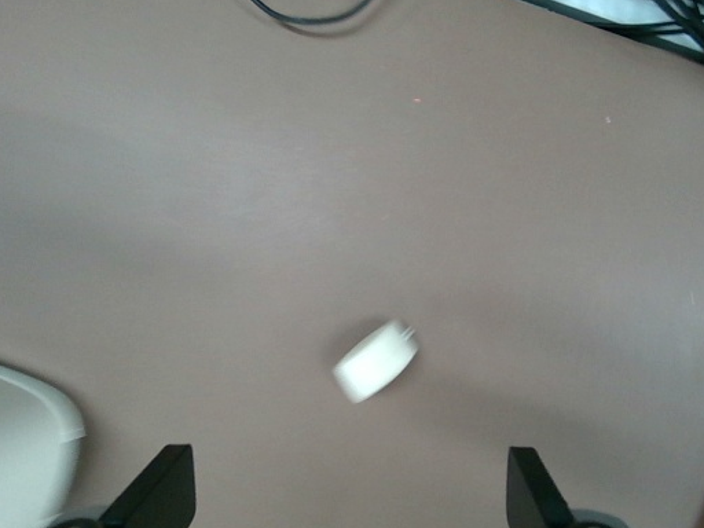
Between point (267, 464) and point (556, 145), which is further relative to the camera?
point (267, 464)

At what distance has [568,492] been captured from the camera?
43.2cm

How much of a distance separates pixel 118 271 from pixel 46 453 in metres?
0.15

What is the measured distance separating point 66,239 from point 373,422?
303 millimetres

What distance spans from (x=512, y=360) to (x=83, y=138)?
0.41 metres

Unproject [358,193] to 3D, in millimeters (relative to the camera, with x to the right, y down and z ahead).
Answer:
(6, -58, 442)

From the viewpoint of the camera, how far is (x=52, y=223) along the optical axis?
46.7 cm

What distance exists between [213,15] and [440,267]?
0.28m

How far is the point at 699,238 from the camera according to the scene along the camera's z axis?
417 mm

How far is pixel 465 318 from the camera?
0.44 meters

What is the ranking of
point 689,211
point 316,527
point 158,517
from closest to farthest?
point 158,517 → point 689,211 → point 316,527

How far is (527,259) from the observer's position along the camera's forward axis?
431 millimetres

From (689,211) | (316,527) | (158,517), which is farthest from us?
(316,527)

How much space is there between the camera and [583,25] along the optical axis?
1.384 feet

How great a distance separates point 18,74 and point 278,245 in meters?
0.26

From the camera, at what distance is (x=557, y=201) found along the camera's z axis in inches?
16.82

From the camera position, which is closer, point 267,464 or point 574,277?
point 574,277

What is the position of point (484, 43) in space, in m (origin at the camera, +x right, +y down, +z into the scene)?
(0.108, -0.179, 0.430)

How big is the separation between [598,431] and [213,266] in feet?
1.15

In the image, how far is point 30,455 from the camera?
1.337 ft

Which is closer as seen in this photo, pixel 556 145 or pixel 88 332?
pixel 556 145

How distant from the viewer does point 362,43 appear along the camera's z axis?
0.44 m

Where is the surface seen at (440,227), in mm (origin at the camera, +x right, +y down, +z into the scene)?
(73, -30, 437)
